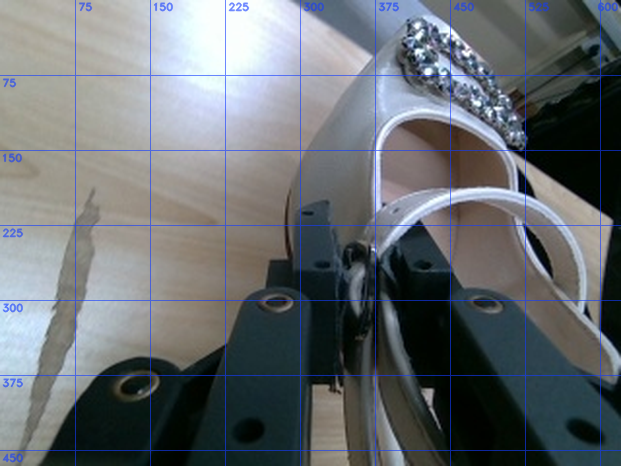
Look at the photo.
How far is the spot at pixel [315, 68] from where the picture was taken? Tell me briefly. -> The spot at pixel [315, 68] sits about 11.4 inches away.
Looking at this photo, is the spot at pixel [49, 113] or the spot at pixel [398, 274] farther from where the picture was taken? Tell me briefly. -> The spot at pixel [49, 113] is farther.
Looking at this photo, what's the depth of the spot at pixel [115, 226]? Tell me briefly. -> Maybe 6.4 inches.
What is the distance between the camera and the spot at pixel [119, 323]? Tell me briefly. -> The spot at pixel [119, 323] sits about 5.9 inches away.
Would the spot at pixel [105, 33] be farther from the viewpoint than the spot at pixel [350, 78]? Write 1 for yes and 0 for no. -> 0
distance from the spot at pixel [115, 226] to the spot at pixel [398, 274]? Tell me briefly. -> They're about 4.7 inches apart.
